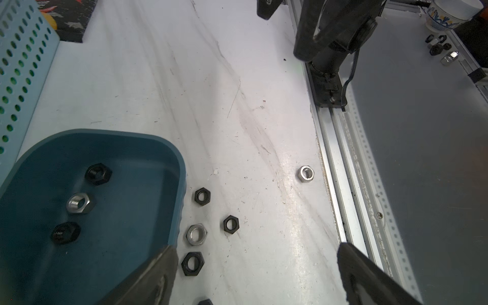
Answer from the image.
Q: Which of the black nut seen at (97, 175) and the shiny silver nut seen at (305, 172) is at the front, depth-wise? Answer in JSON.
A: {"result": "black nut"}
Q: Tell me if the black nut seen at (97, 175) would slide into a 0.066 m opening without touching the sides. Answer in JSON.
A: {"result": true}
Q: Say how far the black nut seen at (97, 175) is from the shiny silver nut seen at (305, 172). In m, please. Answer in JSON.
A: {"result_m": 0.302}
